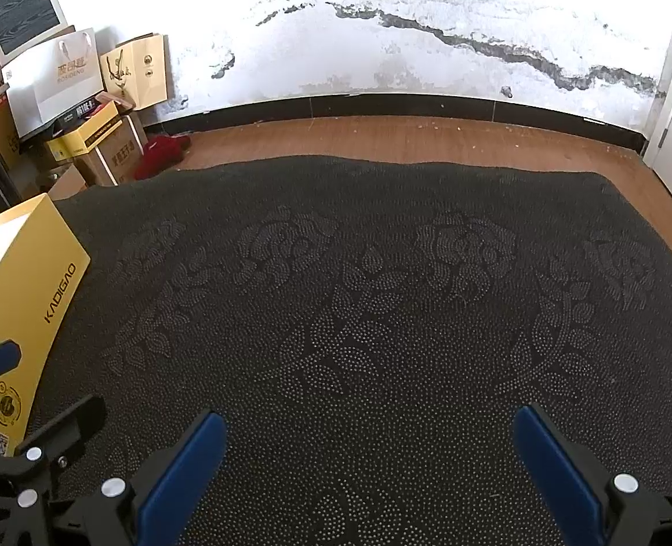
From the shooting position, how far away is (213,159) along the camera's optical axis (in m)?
1.38

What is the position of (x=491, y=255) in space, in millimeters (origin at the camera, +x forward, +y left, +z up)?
(283, -132, 17)

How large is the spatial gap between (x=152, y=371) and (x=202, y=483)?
7.61 inches

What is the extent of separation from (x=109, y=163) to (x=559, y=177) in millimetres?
1534

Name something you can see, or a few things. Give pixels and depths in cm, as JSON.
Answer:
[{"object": "wooden floor", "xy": [399, 135], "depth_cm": 131.2}]

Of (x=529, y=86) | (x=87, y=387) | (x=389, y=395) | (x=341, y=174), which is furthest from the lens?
(x=529, y=86)

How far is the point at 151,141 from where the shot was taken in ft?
4.69

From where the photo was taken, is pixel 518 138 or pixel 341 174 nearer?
pixel 341 174

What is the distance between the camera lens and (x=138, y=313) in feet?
0.95

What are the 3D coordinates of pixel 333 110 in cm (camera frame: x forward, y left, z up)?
(145.4, 2.4, 71.6)

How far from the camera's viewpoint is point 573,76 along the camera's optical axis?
108.6cm

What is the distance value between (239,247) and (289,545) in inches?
9.87

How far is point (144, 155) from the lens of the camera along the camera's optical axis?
138.6 cm

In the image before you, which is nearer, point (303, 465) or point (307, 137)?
point (303, 465)

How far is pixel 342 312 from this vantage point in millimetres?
262

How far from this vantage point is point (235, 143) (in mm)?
1439

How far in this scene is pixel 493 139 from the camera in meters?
1.25

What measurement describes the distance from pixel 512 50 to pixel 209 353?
1.51 meters
